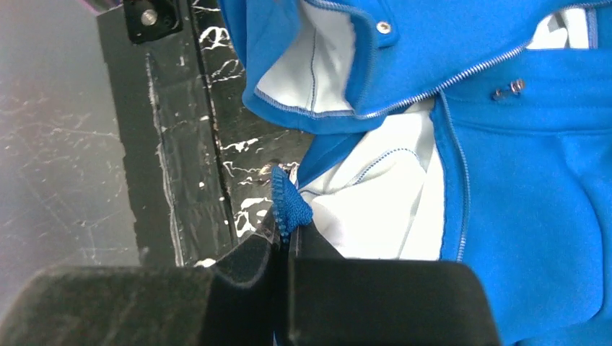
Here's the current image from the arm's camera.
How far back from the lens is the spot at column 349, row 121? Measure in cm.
29.3cm
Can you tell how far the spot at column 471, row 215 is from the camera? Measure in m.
0.256m
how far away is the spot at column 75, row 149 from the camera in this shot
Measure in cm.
39.4cm
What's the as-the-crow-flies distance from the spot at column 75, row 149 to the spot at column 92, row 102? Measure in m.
0.064m
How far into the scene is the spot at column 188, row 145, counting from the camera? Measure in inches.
14.4in
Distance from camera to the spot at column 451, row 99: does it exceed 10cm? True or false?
True
